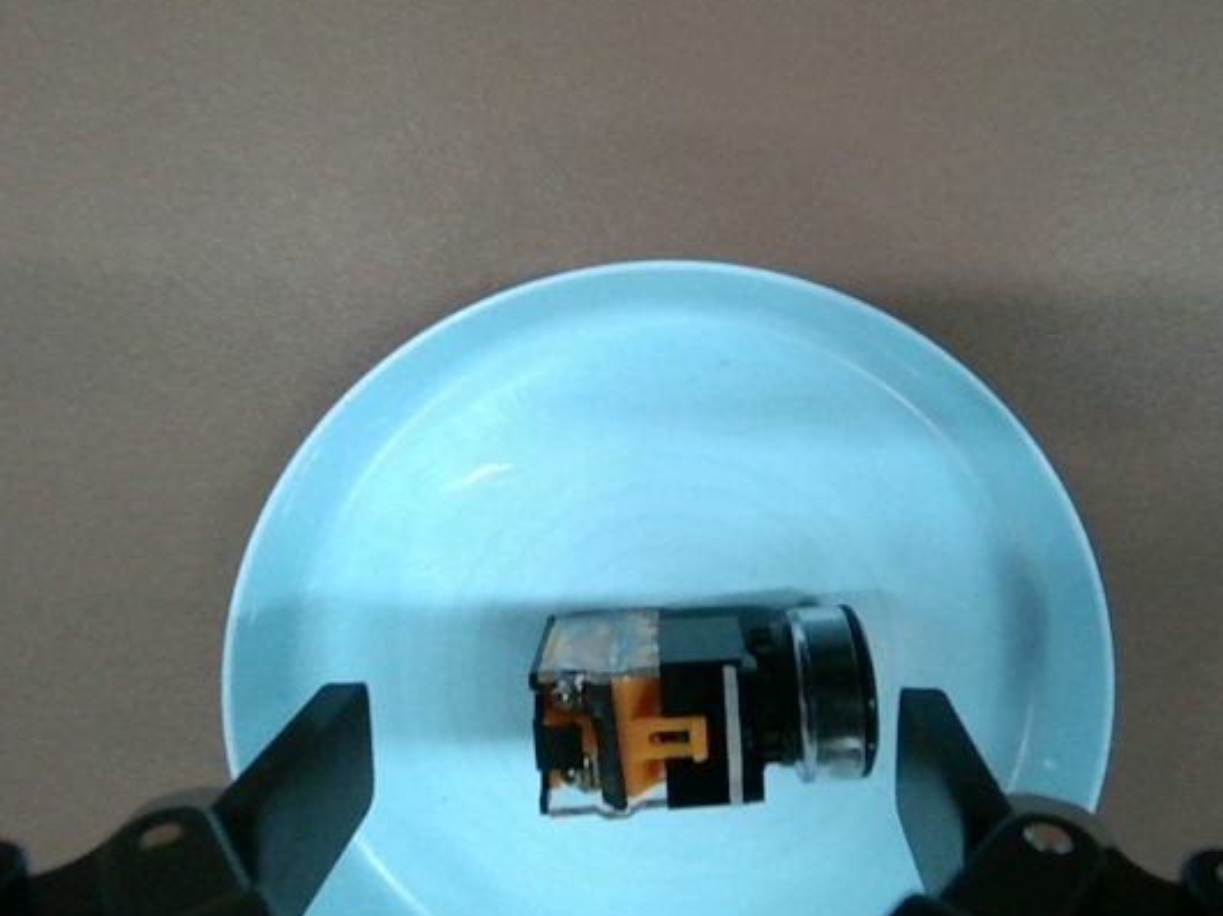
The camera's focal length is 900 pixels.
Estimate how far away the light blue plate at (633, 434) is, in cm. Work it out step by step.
True size ≈ 17.8 cm
Edge pixels: (234, 603), (1104, 603)
Apparent size = 1104 - 234 = 870 px
Depth = focal length × true size / apparent size = 900 × 17.8 / 870 = 18.4 cm
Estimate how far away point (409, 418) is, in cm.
18.5
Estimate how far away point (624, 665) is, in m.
0.17
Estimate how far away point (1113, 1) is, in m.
0.19
